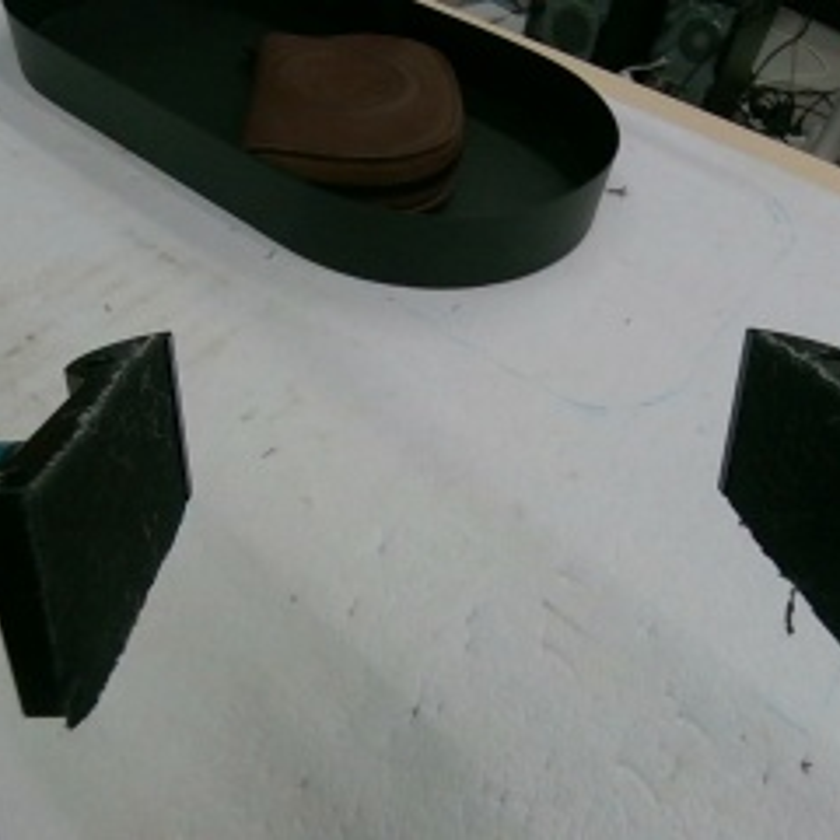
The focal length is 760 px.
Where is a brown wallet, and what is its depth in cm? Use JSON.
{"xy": [355, 96], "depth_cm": 29.2}
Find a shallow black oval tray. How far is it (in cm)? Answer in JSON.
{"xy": [141, 61], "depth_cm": 36.0}
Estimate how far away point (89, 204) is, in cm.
28.0
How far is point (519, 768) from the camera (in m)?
0.16
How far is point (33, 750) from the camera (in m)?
0.15
